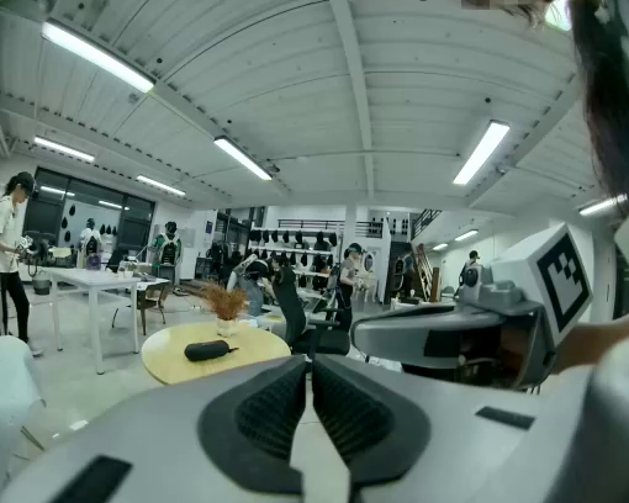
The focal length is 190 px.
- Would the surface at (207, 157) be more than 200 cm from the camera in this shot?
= Yes
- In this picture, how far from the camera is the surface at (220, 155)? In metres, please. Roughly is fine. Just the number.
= 2.82
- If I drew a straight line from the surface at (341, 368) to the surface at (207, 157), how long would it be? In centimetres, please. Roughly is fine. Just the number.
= 377
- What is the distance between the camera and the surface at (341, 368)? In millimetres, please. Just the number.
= 86
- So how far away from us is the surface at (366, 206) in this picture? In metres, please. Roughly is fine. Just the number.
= 3.73
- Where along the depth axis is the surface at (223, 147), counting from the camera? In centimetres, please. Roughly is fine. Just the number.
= 205
